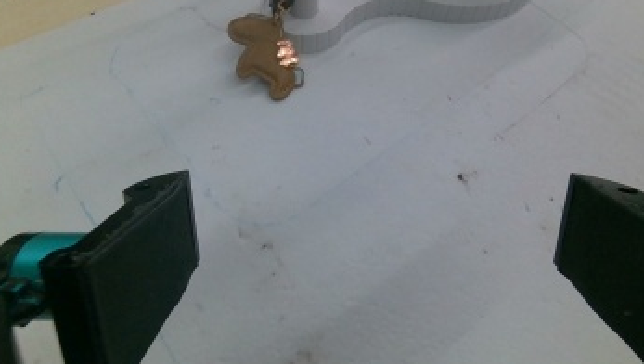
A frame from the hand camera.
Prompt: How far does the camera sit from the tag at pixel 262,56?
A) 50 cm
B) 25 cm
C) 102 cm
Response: B

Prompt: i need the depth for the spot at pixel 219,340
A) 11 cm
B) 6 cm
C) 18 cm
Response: C

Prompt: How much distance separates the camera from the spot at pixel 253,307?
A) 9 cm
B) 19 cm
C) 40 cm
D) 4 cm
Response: B

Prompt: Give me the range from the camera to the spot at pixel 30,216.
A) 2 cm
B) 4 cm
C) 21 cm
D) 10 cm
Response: C

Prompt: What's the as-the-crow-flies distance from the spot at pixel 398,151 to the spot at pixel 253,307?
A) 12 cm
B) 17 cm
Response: A

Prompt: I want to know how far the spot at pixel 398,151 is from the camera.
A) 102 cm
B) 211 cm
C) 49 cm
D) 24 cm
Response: D

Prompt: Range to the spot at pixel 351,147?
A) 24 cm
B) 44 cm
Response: A

